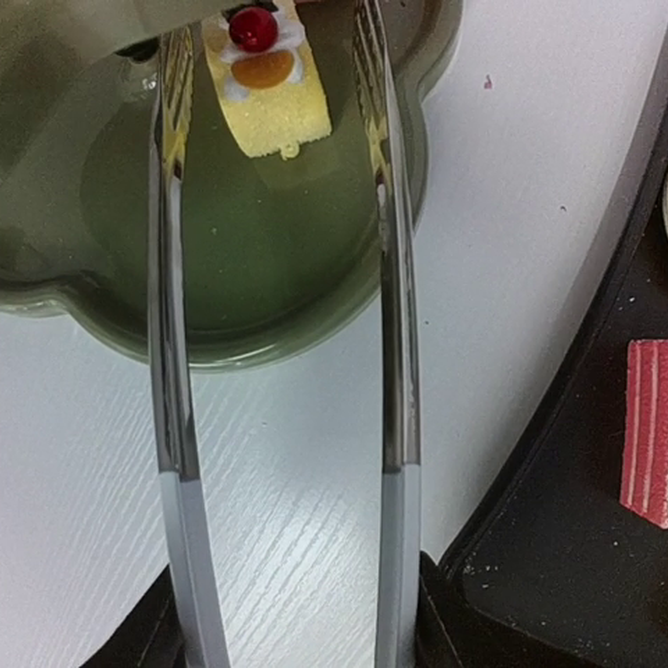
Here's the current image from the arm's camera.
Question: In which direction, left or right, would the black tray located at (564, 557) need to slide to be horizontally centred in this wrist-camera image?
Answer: Left.

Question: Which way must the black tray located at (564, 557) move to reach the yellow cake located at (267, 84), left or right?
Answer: Left.

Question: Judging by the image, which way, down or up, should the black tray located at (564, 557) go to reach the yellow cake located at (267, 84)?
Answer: Up.

